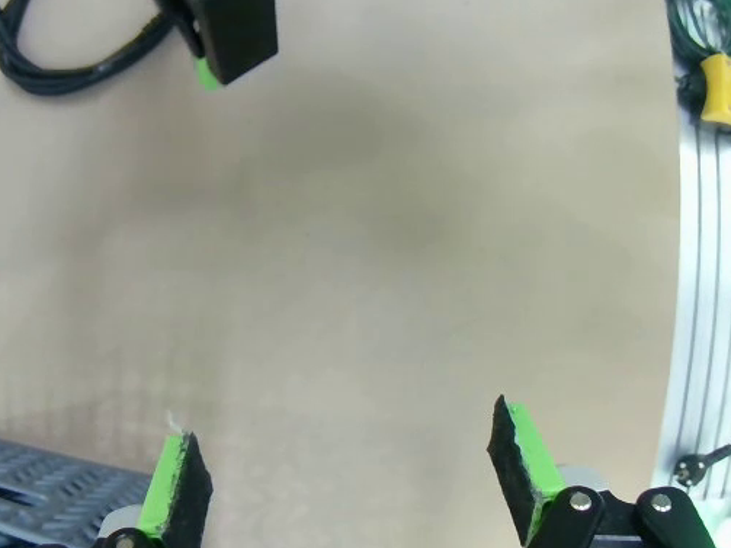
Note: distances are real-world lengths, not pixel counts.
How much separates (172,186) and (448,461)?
23.8 centimetres

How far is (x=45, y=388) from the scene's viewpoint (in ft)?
0.953

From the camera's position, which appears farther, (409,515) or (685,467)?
(685,467)

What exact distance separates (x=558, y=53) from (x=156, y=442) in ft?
1.205

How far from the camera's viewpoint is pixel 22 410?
288 millimetres

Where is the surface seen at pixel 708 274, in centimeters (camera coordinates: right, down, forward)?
(36.5, -0.4, 48.0)

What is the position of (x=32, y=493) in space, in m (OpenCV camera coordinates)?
(-0.170, 0.110, 0.214)

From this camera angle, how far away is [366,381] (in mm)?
306

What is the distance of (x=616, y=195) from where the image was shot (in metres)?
0.324

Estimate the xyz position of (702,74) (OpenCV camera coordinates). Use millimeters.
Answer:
(365, -221, 462)

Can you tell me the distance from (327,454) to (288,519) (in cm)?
5.0

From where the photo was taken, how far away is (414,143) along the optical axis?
0.315m

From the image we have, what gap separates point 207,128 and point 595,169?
25.0 cm

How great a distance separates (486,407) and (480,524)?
0.078 metres

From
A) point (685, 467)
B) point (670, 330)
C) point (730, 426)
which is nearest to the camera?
point (670, 330)

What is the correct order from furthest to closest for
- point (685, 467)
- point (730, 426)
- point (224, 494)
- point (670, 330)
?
point (730, 426) → point (685, 467) → point (670, 330) → point (224, 494)

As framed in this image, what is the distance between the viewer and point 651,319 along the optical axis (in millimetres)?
322

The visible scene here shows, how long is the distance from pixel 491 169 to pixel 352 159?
87 millimetres

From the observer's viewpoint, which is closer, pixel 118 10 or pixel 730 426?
pixel 118 10

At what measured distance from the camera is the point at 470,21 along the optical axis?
0.322 metres

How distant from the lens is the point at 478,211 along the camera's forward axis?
1.037 ft

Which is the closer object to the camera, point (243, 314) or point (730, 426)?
point (243, 314)

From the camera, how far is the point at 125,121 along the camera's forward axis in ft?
0.991
